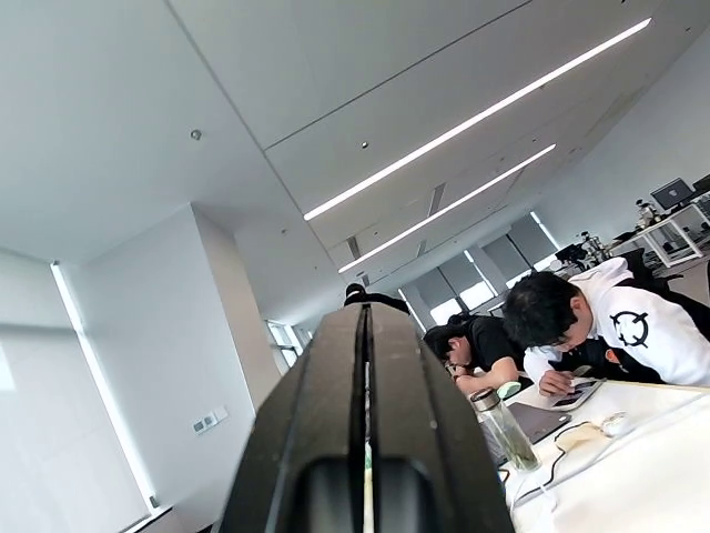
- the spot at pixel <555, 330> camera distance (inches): 34.8
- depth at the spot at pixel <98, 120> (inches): 67.4
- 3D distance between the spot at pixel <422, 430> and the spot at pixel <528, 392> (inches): 51.7
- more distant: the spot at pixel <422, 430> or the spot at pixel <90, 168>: spot at pixel <90, 168>
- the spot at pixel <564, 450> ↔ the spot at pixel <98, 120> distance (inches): 93.5
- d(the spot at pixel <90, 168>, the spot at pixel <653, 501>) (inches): 103.8
